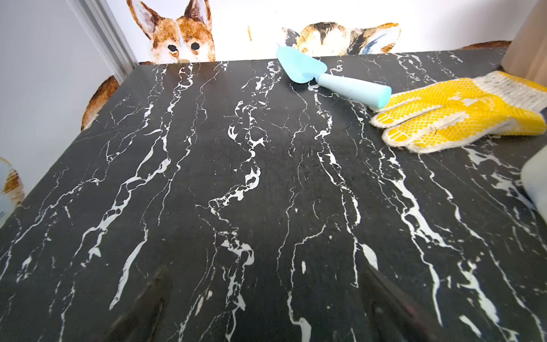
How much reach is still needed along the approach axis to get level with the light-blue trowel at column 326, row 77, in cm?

roughly 24.8 cm

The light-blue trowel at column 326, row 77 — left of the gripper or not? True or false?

false

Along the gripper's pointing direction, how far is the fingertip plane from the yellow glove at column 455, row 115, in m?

roughly 0.153 m

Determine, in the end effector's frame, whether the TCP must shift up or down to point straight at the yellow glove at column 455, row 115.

up

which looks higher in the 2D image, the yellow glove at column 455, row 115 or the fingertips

the yellow glove at column 455, row 115

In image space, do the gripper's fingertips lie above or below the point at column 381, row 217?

below

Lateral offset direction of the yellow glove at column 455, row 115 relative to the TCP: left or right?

right

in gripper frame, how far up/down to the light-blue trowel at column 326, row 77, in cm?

7.1 cm up

